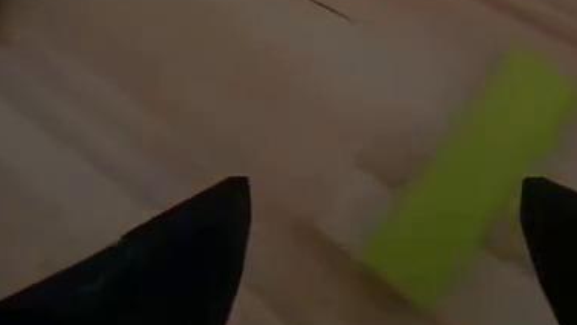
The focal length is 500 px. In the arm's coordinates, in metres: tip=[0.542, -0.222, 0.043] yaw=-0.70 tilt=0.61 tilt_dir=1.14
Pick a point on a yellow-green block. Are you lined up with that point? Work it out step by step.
Yellow-green block: at (427, 241)
Where the gripper would land if lowered straight down: (400, 199)
Offset right in the image ≈ 0.007 m
Offset up in the image ≈ -0.011 m
Image right, in the arm's axes = (cos(yaw), sin(yaw)) = (cos(-0.70), sin(-0.70)) = (0.765, -0.644)
Image up, in the arm's axes = (-sin(yaw), cos(yaw)) = (0.644, 0.765)
Move = offset right * image right + offset up * image up = 0.007 * (0.765, -0.644) + (-0.011) * (0.644, 0.765) = (-0.002, -0.013) m
Goal = tip + move = (0.542, -0.222) + (-0.002, -0.013) = (0.540, -0.235) m
Length of the move = sqrt((-0.002)^2 + (-0.013)^2) = 0.013 m
Lined up (within 0.02 m)? 0.013 < 0.02, so yes
